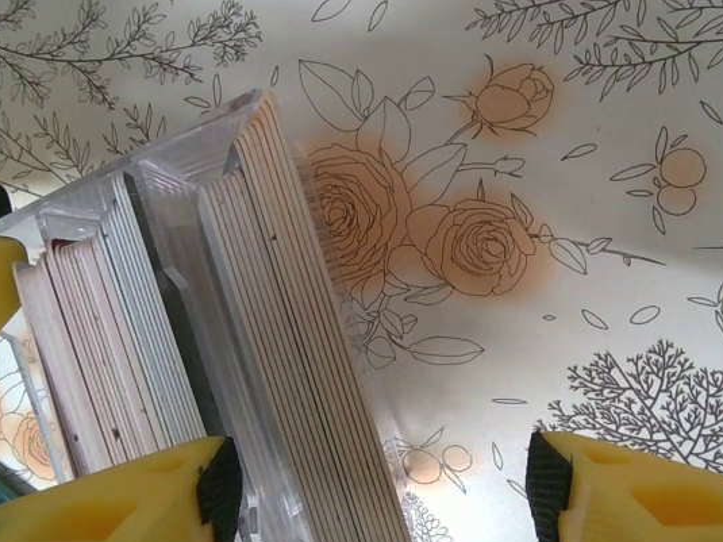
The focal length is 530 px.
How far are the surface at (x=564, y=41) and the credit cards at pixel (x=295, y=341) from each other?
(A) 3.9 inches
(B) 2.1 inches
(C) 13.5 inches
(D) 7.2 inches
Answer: (A)
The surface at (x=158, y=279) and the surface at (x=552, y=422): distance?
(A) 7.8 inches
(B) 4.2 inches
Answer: (B)
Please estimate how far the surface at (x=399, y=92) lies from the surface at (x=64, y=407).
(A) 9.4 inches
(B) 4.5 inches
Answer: (B)
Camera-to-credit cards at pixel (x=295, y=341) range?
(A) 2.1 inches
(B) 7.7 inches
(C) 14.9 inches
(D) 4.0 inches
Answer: (D)
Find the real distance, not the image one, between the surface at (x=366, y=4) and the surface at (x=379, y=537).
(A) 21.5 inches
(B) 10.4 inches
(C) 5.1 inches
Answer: (C)
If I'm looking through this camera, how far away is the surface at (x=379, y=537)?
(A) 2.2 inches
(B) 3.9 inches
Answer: (B)
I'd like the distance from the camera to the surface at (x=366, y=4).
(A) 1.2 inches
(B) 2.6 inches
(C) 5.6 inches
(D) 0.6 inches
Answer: (C)
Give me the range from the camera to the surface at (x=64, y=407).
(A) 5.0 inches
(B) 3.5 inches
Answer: (A)
